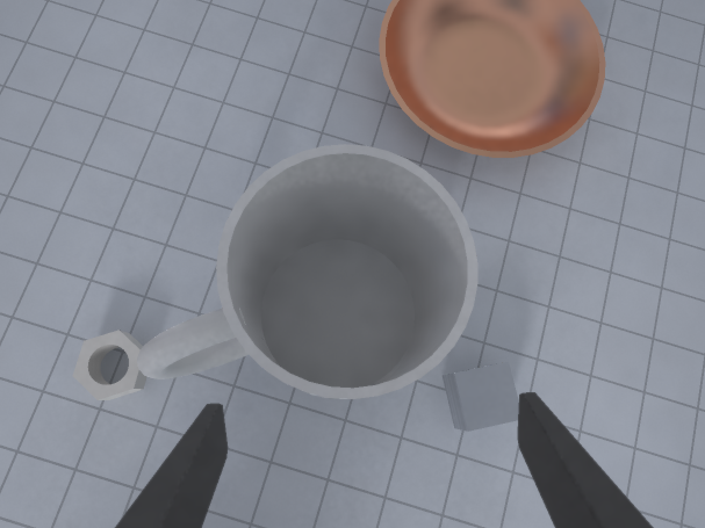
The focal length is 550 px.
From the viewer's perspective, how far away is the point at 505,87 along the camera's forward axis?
0.284m

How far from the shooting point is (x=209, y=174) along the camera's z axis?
0.268 meters

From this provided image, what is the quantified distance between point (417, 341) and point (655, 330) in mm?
124

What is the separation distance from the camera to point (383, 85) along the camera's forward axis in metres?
0.285

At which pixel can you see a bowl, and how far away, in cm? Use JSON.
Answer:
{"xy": [493, 66], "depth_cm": 28.7}

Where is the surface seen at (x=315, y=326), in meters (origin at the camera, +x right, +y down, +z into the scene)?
(-0.017, 0.028, 0.250)

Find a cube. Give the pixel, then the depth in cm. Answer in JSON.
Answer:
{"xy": [482, 397], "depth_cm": 22.7}

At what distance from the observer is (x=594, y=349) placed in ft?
0.850

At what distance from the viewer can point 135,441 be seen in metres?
0.238

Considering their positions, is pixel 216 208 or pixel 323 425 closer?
pixel 323 425

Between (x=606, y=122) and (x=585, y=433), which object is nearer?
(x=585, y=433)

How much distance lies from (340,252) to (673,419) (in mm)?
171

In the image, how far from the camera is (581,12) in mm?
277

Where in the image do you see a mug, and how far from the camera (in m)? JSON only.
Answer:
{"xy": [333, 277], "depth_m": 0.256}

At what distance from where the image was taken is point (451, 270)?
0.182 metres

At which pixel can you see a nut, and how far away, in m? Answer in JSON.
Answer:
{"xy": [93, 366], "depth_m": 0.237}

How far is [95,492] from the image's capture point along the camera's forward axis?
0.232 m

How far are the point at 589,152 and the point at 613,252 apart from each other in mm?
53

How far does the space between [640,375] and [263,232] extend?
0.615 feet

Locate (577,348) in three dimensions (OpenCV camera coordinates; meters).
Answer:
(0.105, 0.040, 0.259)
